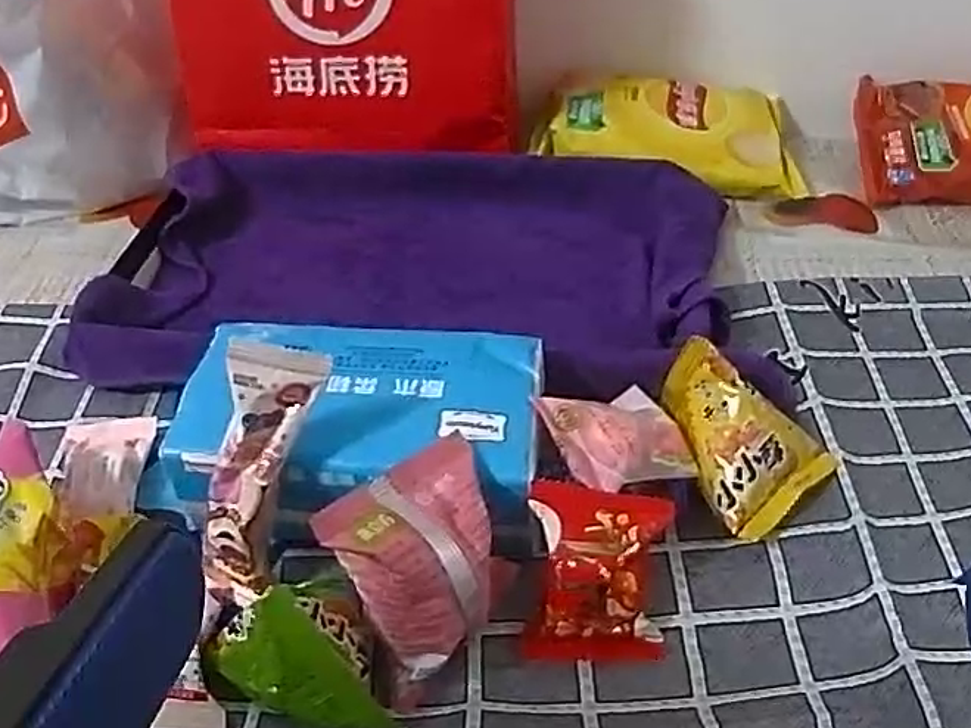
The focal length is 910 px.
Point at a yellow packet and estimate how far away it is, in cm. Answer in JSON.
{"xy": [737, 444], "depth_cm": 37.7}
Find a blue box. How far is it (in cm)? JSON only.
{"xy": [361, 422], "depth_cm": 35.3}
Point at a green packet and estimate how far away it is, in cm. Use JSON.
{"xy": [302, 658], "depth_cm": 27.7}
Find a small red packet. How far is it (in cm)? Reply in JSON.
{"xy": [597, 576], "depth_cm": 32.6}
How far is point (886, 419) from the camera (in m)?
0.44
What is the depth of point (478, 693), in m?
0.32
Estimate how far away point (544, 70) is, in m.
0.68
